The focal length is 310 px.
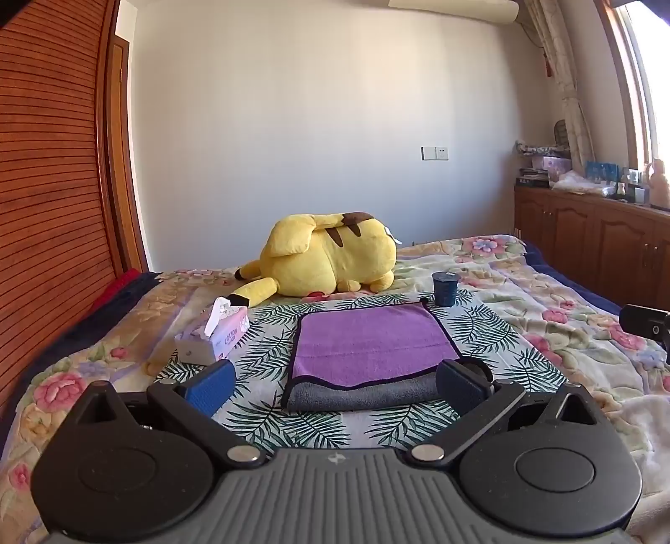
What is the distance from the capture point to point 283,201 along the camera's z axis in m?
1.75

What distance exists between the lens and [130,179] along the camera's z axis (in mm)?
1547

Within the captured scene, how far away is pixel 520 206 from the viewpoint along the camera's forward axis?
5.623 feet

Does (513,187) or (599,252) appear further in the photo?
(513,187)

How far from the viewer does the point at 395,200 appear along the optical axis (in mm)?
1770

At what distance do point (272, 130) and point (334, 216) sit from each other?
110.7cm

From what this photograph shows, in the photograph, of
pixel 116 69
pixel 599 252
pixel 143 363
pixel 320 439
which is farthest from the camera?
pixel 116 69

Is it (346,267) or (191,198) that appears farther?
(191,198)

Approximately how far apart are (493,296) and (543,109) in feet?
5.96

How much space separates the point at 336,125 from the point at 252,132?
48.7 centimetres

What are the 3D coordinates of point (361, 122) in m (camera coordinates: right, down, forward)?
(0.130, -0.965, 1.609)

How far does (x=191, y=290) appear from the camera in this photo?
0.89 m

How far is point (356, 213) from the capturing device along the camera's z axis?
85.5 cm

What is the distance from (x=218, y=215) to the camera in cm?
175.4

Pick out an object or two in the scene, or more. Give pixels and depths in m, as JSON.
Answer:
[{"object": "towel", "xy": [368, 347], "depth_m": 0.529}]

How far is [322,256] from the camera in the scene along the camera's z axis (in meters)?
0.82

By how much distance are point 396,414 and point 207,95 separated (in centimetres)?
193.9

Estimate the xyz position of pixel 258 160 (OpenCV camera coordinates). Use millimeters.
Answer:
(-463, -750, 1656)
